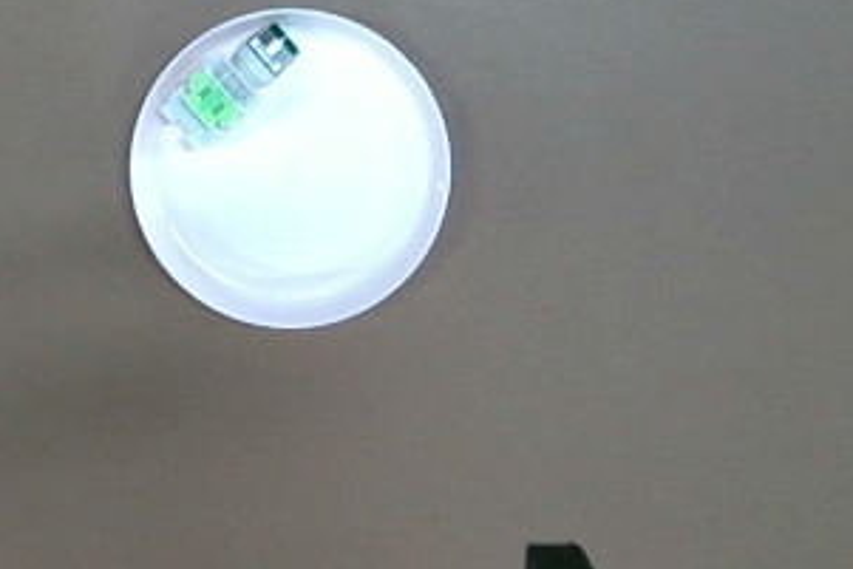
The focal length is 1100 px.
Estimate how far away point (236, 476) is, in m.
0.664
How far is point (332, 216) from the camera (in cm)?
64.4
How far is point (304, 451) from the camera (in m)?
0.662
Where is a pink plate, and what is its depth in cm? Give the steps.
Position in the image: (313, 222)
Edges: (128, 169), (452, 169)
Size in pixels = 452 - 128 = 324 px
Real size: about 18.7 cm
Depth = focal length * real size / size in pixels = 1100 * 18.7 / 324 = 63.5 cm
